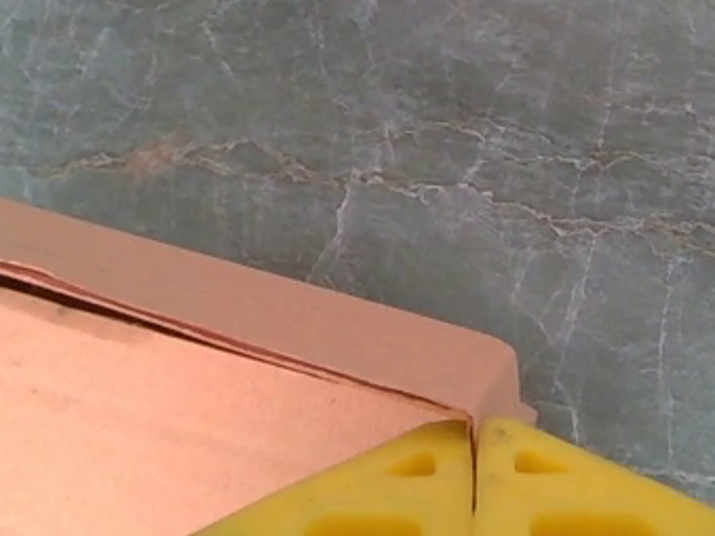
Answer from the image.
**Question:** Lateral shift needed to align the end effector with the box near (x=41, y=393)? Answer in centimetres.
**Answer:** About 6.6 cm left.

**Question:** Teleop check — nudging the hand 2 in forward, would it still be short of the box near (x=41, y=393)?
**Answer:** no

